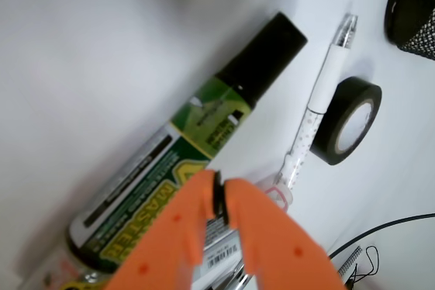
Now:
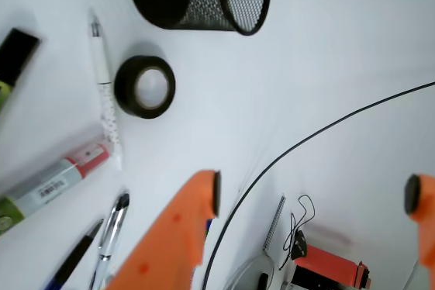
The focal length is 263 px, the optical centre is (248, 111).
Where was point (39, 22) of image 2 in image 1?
[298, 12]
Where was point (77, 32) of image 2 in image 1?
[325, 34]
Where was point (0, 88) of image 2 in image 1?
[241, 116]
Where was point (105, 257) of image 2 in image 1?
out of view
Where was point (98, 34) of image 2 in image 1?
[346, 44]
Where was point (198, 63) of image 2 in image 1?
[388, 95]
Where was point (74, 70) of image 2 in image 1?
[295, 88]
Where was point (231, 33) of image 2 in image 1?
[429, 63]
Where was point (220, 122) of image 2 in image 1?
[364, 167]
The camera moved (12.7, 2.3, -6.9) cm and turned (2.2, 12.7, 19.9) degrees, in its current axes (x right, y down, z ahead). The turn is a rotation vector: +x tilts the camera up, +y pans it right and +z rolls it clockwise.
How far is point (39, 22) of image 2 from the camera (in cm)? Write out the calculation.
In image 1: (298, 12)
Lens distortion: small
Without the rotation = (298, 12) rotated by (-2.2, -12.7, -19.9) degrees = (206, 23)
Disparity in x = 206 - 39 = 167 px
Pixels from centre = 206 - 248 = -42 px
Depth = (focal length · move right - pixels from centre · move ahead) / disparity = (263 · 12.7 - (-42) · (-6.9)) / 167 = (3340.1 - 289.8) / 167 = 3050.3 / 167 = 18.3 cm
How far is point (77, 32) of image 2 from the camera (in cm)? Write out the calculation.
In image 1: (325, 34)
Lens distortion: small
Without the rotation = (325, 34) rotated by (-2.2, -12.7, -19.9) degrees = (238, 36)
Disparity in x = 238 - 77 = 161 px
Pixels from centre = 238 - 248 = -10 px
Depth = (focal length · move right - pixels from centre · move ahead) / disparity = (263 · 12.7 - (-10) · (-6.9)) / 161 = (3340.1 - 69) / 161 = 3271.1 / 161 = 20.3 cm
